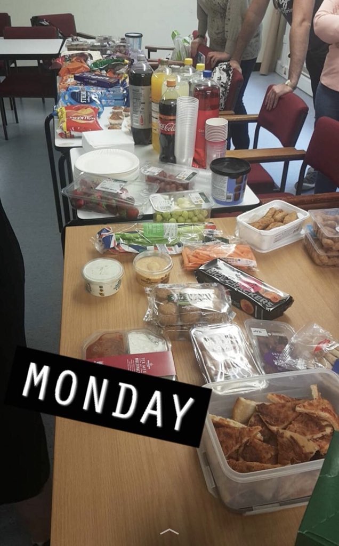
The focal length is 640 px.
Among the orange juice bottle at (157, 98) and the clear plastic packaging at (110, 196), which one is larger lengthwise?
The orange juice bottle.
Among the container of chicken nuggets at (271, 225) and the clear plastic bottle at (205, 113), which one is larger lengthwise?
The clear plastic bottle.
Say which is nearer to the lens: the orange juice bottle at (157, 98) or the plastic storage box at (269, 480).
The plastic storage box.
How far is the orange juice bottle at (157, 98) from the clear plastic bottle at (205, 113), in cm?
Approximately 16 cm.
